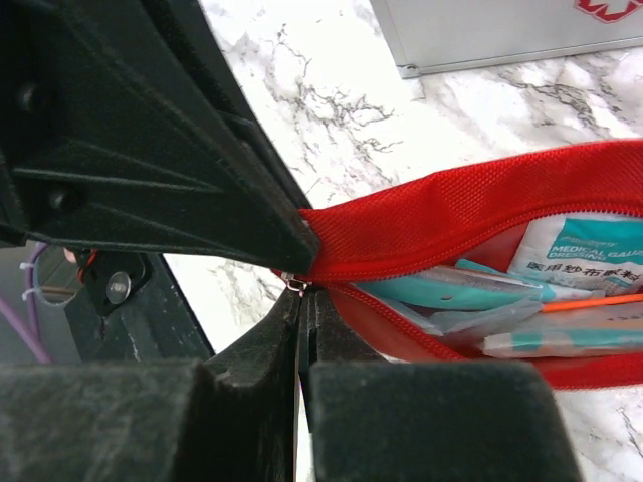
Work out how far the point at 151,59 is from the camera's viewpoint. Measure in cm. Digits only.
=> 8.0
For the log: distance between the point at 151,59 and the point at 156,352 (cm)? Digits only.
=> 30.8
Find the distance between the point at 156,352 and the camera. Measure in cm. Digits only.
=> 33.7
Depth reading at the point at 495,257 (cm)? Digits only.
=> 14.5
